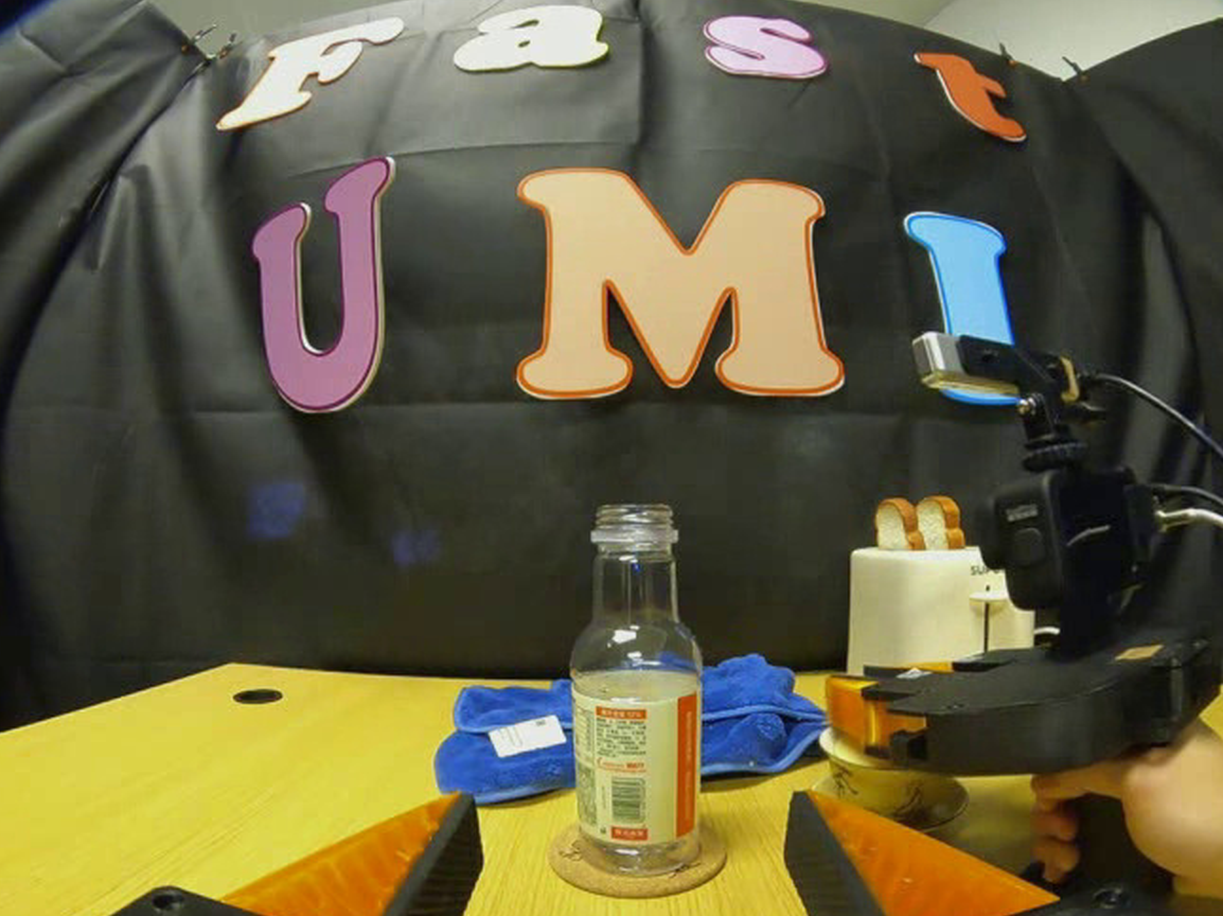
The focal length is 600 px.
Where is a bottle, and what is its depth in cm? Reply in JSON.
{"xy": [631, 655], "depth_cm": 26.0}
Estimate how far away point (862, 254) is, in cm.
61.5
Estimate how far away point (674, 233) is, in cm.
59.2
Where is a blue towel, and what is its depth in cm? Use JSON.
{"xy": [765, 722], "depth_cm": 40.1}
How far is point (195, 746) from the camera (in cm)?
39.7
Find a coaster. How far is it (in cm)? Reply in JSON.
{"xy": [623, 886], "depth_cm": 25.6}
